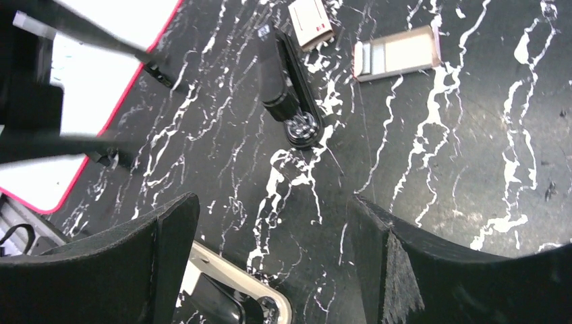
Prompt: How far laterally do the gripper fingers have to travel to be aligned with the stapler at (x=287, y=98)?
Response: The off-center distance of the stapler at (x=287, y=98) from the gripper centerline is 1.0 cm to the right.

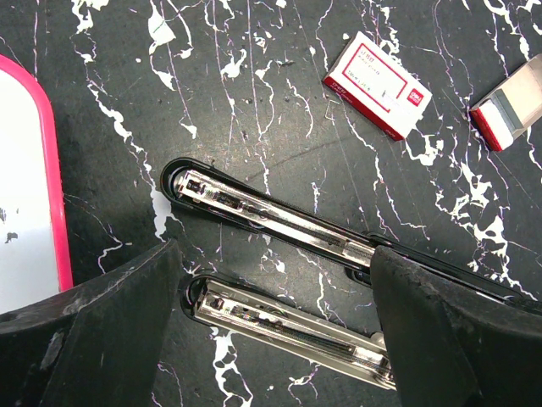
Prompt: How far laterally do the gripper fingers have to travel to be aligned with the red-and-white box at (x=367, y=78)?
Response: The off-center distance of the red-and-white box from the gripper centerline is 6.2 cm to the right.

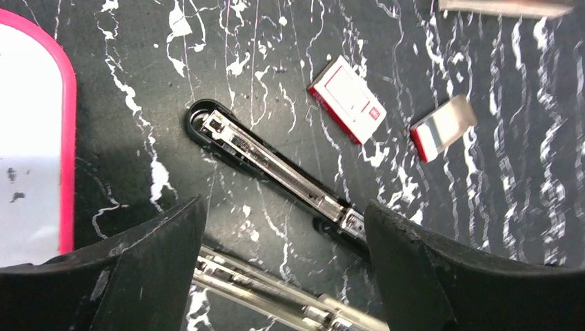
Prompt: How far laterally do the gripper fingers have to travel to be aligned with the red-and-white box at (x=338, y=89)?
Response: The off-center distance of the red-and-white box at (x=338, y=89) from the gripper centerline is 4.5 cm to the right.

